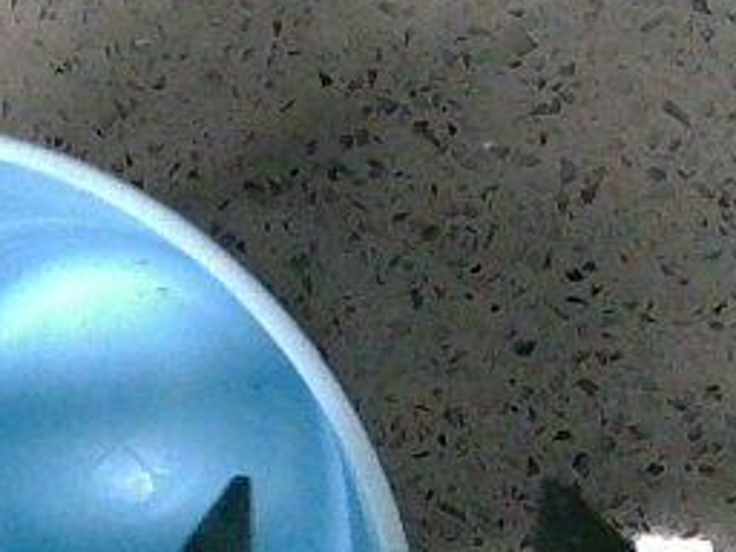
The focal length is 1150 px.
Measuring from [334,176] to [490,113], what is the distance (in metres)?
0.02

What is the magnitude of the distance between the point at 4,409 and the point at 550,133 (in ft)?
0.27

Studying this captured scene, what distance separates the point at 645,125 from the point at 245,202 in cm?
5.4

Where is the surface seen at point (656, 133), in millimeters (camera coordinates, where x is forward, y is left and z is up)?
(154, -38, 19)

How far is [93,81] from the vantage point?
6.16 inches

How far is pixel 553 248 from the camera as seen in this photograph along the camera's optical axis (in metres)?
0.15

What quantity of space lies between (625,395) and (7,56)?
0.10 m

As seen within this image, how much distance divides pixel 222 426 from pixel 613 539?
0.228ft

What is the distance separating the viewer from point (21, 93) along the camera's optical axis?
157 millimetres

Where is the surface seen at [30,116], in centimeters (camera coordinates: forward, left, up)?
(15.7, 4.7, 2.2)

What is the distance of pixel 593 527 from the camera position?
0.09 meters

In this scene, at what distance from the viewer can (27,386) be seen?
151 mm

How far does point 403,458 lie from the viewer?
15.6 centimetres

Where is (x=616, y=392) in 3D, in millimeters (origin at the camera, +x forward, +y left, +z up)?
(155, -33, -15)

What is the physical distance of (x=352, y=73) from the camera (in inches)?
6.12

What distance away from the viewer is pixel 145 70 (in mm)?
156

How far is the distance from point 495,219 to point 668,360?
1.15 inches

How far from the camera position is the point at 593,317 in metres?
0.15
